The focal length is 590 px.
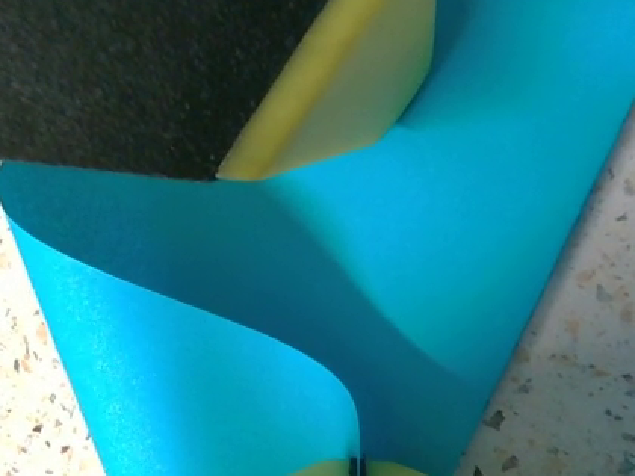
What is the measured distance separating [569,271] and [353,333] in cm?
3.6

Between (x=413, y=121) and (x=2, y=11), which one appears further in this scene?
(x=413, y=121)

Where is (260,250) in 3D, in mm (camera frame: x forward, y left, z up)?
(105, 10, -2)

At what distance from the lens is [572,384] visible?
0.086m

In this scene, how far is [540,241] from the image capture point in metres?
0.087

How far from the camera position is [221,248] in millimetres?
107

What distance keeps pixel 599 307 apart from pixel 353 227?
0.040 meters

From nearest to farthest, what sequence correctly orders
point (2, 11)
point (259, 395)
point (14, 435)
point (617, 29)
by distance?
point (2, 11)
point (617, 29)
point (259, 395)
point (14, 435)

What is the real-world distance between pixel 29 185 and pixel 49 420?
5.5 centimetres

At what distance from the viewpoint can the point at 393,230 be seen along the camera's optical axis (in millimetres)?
96

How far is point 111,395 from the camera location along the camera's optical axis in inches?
4.45

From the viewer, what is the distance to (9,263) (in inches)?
5.51

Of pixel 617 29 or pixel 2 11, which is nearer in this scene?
pixel 2 11

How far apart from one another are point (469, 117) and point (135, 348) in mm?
71

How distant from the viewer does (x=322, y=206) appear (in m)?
0.102

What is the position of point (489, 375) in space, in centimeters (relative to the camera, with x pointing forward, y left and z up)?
(9.1, -2.7, -2.2)

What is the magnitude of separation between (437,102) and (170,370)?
0.217 feet

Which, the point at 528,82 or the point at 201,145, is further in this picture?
the point at 528,82

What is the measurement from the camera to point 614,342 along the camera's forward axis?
84 millimetres

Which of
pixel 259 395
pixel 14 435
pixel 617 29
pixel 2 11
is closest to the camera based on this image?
pixel 2 11

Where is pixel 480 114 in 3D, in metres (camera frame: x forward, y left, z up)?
(0.090, -0.025, 0.019)

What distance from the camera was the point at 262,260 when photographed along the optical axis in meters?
0.105

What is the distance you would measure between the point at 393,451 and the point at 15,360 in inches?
3.69
